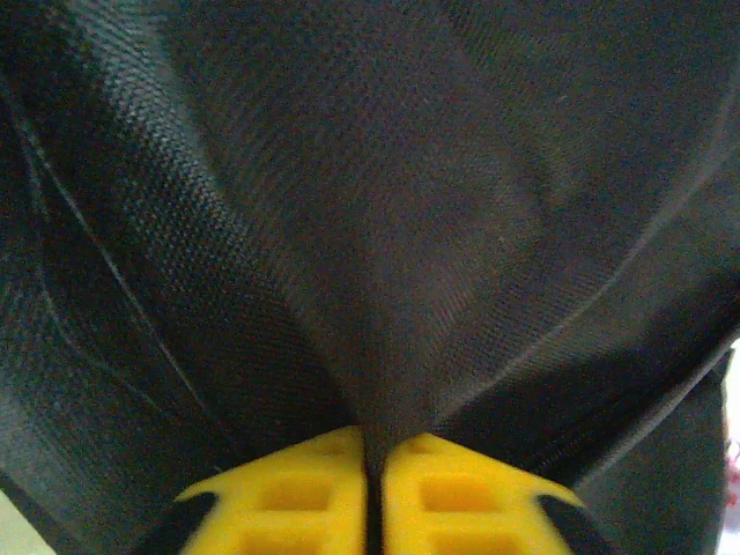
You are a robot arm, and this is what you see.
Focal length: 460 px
I need to know if the bag located at column 382, row 231 is closer than 3.4 cm to the camera.
1. No
2. Yes
1
I need to know if the surface at column 607, row 131 is closer than 5 cm to the camera.
1. Yes
2. No
2
I need to know if the surface at column 428, row 444 is closer than 20 cm to the camera.
1. Yes
2. No
1
I need to know if the surface at column 597, row 253 is closer than 28 cm to the camera.
1. Yes
2. No
1
